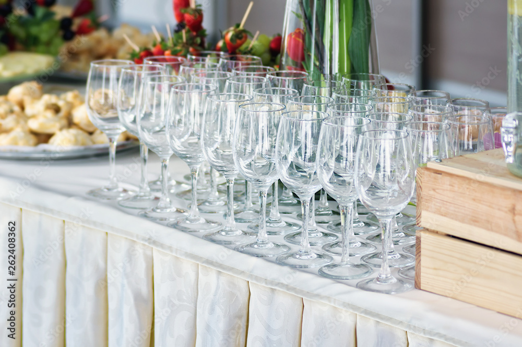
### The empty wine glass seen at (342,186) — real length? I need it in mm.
About 185 mm

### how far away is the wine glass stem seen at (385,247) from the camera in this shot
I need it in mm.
About 1074 mm

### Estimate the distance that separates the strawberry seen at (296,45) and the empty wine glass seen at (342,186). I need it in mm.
About 350 mm

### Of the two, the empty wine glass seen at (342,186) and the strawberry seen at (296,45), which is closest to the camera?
The empty wine glass

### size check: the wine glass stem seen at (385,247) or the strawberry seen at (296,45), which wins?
The wine glass stem

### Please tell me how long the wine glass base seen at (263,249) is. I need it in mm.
About 70 mm

